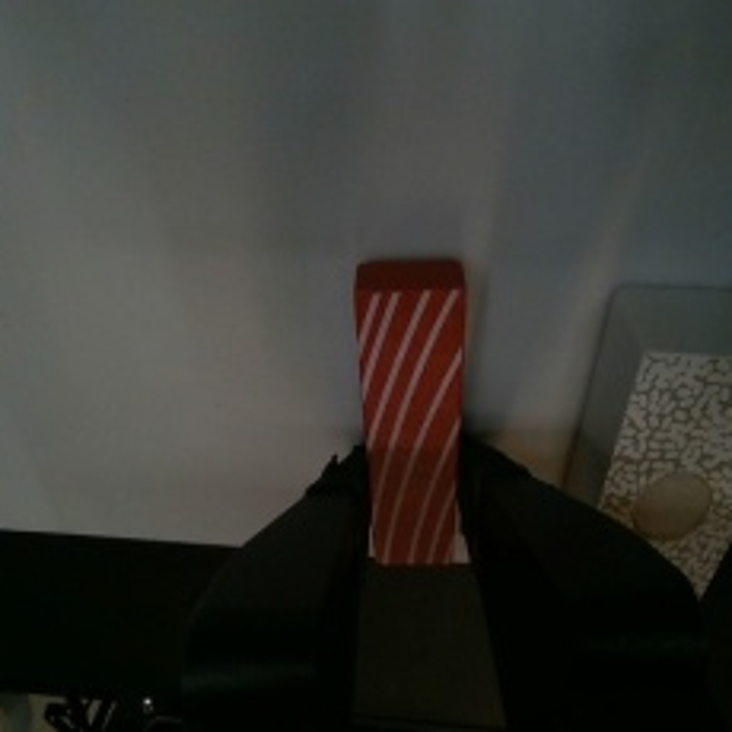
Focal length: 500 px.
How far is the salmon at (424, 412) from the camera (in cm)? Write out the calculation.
True size ≈ 2.3 cm
Edges: (364, 412), (459, 412)
Size in pixels = 459 - 364 = 95 px
Distance from the camera = focal length * true size / size in pixels = 500 * 2.3 / 95 = 12.1 cm
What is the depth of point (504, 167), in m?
0.106
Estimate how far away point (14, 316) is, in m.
0.138
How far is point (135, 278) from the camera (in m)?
0.128
